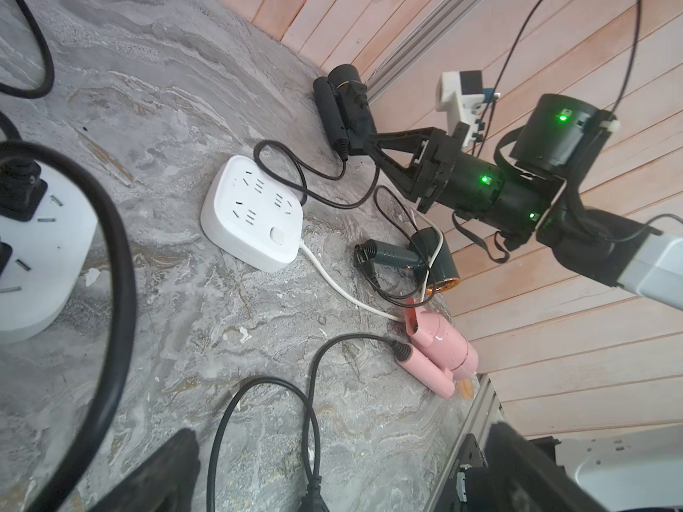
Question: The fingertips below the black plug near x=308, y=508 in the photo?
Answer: No.

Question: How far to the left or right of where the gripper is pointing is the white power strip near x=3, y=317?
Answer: 16.3 cm left.

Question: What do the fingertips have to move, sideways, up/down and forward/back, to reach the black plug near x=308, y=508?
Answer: 2.8 cm left, 17.8 cm down, 6.8 cm forward.

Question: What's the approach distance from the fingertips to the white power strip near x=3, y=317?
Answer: 5.4 cm.

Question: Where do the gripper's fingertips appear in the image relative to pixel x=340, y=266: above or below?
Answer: Below.

